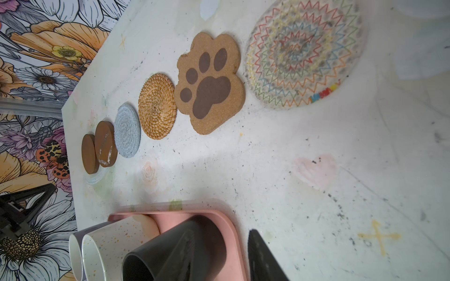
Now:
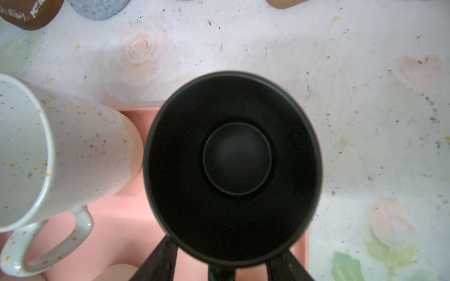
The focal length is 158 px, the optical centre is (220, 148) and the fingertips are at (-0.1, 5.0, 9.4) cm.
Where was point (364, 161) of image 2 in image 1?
[289, 252]
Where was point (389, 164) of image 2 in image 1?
[310, 257]
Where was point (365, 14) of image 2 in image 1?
[260, 128]
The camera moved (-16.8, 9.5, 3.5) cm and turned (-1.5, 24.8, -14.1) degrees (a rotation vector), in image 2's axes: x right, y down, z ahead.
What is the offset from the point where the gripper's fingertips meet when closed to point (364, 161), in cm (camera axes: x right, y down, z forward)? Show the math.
Match in image 1: (289, 252)
Lens distortion: small
Corrected for the turn = (289, 252) rotated by (1.5, -24.8, 14.1) degrees = (192, 245)
Parallax in x = 192 − 364 = -172 px
Pixels from centre = 192 − 220 = -28 px
Depth = (focal length × move right − pixels from centre × move ahead) ÷ parallax = (158 × (-16.8) − (-28) × 3.5) ÷ (-172) = (-2654.4 − (-98)) ÷ (-172) = -2556.4 ÷ (-172) = 14.9 cm
Right of the camera ≈ 13.7 cm
Down from the camera ≈ 1.1 cm
Offset = (right, down, depth) − fingertips = (13.7, 1.1, 14.9) − (-0.1, 5.0, 9.4) = (13.8, -3.9, 5.5) cm
Between the fingers? no
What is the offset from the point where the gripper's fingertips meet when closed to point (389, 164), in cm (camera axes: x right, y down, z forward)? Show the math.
Match in image 1: (310, 257)
Lens distortion: small
Corrected for the turn = (310, 257) rotated by (1.5, -24.8, 14.1) degrees = (209, 249)
Parallax in x = 209 − 389 = -180 px
Pixels from centre = 209 − 220 = -11 px
Depth = (focal length × move right − pixels from centre × move ahead) ÷ parallax = (158 × (-16.8) − (-11) × 3.5) ÷ (-180) = (-2654.4 − (-38.5)) ÷ (-180) = -2615.9 ÷ (-180) = 14.5 cm
Right of the camera ≈ 15.6 cm
Down from the camera ≈ 1.3 cm
Offset = (right, down, depth) − fingertips = (15.6, 1.3, 14.5) − (-0.1, 5.0, 9.4) = (15.7, -3.7, 5.1) cm
Between the fingers? no
